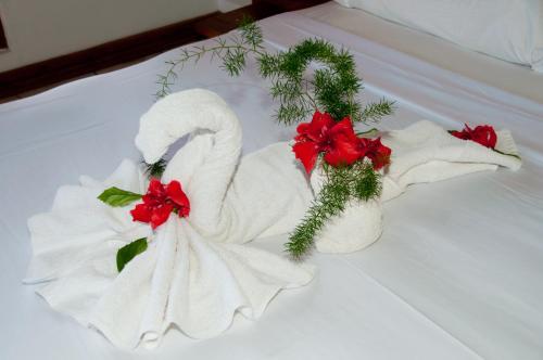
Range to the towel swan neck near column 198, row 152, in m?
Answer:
2.09 m
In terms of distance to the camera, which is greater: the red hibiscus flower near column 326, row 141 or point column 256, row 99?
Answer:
point column 256, row 99
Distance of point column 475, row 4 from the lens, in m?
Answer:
2.96 m
